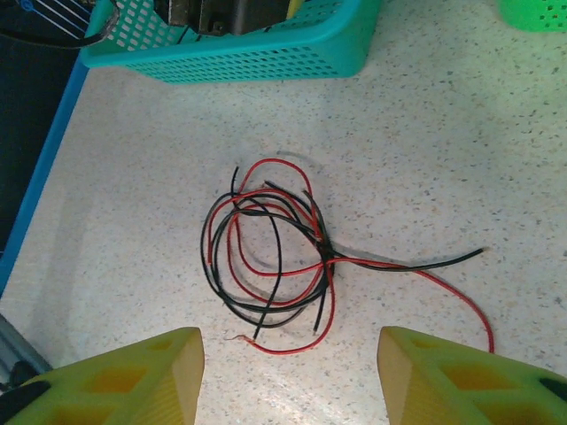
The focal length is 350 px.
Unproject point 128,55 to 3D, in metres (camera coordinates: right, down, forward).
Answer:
(-0.160, -0.164, 0.351)

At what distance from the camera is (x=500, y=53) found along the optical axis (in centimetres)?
27.3

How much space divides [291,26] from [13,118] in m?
0.535

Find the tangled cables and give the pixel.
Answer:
(270, 266)

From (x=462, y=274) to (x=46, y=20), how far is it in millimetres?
765

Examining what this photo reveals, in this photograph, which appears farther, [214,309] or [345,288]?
[214,309]

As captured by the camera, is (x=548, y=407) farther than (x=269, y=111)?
No

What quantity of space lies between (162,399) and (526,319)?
247 millimetres

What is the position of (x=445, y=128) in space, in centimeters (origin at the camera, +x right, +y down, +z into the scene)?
(13.1, -7.1, 28.1)

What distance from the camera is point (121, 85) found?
54.3 cm

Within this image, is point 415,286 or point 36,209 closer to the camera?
point 415,286

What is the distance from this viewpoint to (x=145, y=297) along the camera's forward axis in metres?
0.409

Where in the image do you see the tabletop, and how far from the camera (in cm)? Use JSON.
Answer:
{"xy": [425, 133], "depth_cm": 28.9}

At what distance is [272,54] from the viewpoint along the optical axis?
29.8 cm

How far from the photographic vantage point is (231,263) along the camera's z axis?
1.174 ft

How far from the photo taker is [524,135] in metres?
0.252

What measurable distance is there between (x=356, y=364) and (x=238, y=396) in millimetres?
120

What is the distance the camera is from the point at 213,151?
1.338 feet

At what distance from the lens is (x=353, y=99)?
330 millimetres
